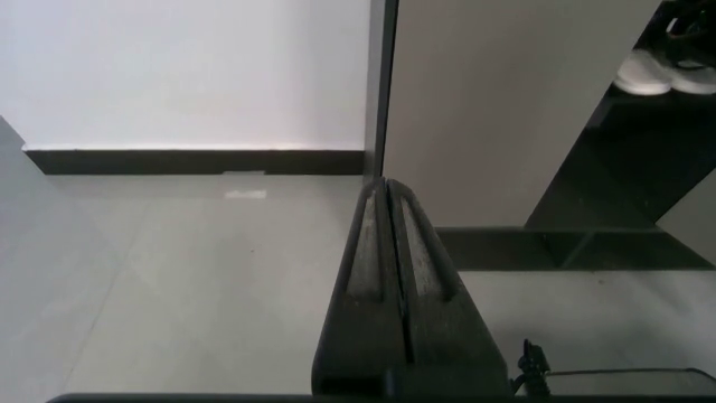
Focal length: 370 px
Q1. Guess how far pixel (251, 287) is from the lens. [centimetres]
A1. roughly 57.3 centimetres

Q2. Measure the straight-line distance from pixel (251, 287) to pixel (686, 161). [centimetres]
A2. roughly 63.9 centimetres

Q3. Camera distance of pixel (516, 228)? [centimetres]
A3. roughly 51.3 centimetres

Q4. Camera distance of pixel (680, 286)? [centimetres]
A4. roughly 61.4 centimetres

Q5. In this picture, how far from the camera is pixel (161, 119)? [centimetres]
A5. roughly 62.1 centimetres

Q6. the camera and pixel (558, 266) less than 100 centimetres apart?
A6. yep

